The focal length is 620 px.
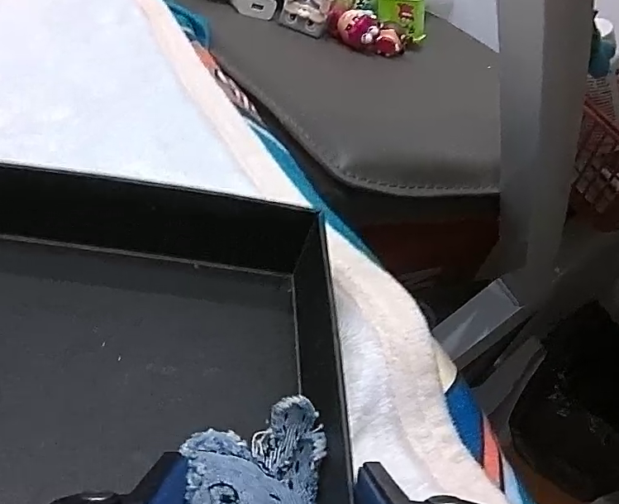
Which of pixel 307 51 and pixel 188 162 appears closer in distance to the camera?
pixel 188 162

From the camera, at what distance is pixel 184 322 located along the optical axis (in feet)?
0.707

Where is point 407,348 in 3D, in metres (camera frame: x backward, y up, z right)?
(-0.215, -0.034, 0.035)

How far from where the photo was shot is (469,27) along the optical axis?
78.7cm

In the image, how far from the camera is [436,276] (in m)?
0.590

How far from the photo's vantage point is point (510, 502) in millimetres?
198

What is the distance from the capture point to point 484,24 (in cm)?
77.1

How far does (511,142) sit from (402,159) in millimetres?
76

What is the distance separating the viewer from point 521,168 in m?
0.408

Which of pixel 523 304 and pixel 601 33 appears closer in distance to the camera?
pixel 601 33

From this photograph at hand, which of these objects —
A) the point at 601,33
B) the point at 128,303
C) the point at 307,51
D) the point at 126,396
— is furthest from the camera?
the point at 307,51

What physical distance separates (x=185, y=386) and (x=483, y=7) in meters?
0.735

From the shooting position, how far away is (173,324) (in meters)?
0.213

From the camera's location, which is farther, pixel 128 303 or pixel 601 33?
pixel 601 33

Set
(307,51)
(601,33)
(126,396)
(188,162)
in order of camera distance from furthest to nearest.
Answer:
(307,51) > (601,33) > (188,162) > (126,396)

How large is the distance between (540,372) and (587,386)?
2.13 inches

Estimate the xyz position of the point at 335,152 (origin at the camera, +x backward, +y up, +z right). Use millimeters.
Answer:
(-389, 63, 17)

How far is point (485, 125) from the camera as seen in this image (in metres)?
0.528

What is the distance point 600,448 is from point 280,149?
1.312 ft

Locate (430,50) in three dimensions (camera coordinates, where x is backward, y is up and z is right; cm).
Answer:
(-65.7, 22.6, 13.5)

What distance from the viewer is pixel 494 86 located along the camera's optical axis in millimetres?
629

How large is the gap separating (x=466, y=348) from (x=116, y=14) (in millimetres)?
422

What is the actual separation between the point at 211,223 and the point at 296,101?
0.785 ft
